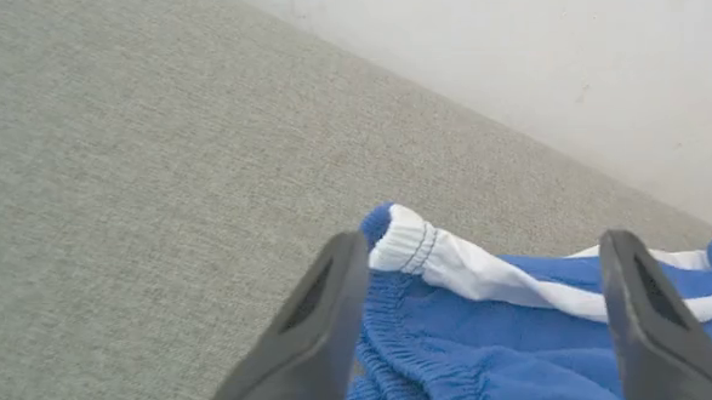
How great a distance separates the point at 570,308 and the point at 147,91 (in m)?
0.200

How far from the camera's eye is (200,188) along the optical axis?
0.249m

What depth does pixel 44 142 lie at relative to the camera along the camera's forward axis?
0.801 feet

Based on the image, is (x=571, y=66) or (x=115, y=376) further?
(x=571, y=66)

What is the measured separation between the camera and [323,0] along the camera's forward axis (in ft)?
1.671

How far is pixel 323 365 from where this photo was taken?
8.5 cm

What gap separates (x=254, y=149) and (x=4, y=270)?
0.335ft

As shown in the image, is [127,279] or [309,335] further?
[127,279]

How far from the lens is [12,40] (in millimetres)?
281

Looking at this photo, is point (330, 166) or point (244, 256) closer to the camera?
point (244, 256)

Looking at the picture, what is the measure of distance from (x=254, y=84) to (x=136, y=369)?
0.532 feet

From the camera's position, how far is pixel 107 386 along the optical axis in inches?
7.40

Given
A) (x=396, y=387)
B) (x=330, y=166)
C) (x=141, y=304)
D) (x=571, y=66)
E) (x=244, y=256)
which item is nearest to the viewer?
(x=396, y=387)

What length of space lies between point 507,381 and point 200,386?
3.54 inches

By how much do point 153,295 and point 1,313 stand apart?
38 millimetres

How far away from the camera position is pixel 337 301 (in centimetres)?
9.2

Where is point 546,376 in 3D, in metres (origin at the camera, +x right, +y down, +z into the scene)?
(0.058, 0.055, 0.181)

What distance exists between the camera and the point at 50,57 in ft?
0.918

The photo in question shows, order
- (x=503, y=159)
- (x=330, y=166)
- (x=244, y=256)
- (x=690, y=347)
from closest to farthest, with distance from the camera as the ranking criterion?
(x=690, y=347) < (x=244, y=256) < (x=330, y=166) < (x=503, y=159)

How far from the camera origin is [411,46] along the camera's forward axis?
51.3 centimetres

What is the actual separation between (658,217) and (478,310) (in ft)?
0.749

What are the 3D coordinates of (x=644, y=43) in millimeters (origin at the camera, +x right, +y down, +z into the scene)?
(234, -129, 450)

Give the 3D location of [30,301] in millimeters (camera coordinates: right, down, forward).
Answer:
(-91, 29, 200)
